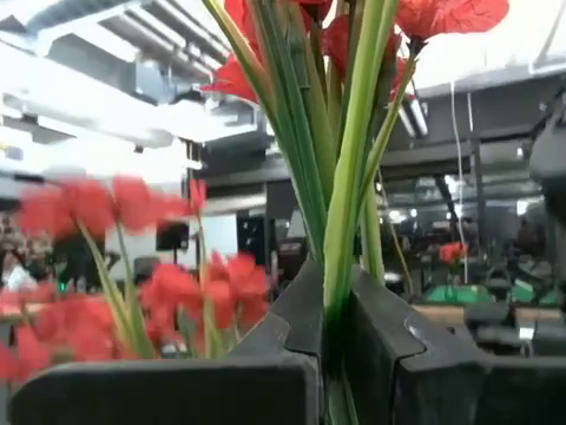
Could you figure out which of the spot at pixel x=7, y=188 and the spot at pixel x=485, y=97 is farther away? The spot at pixel x=485, y=97 is further away.
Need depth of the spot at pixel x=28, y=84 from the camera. 3.48 m, roughly.
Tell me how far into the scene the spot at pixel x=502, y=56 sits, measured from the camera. It's 4.22 m away.
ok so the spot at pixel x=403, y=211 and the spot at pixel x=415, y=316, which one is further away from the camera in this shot The spot at pixel x=403, y=211 is the farther one.
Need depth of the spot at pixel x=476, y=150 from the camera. 4.42 m or so.
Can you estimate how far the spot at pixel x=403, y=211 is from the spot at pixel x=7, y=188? About 4.28 m.
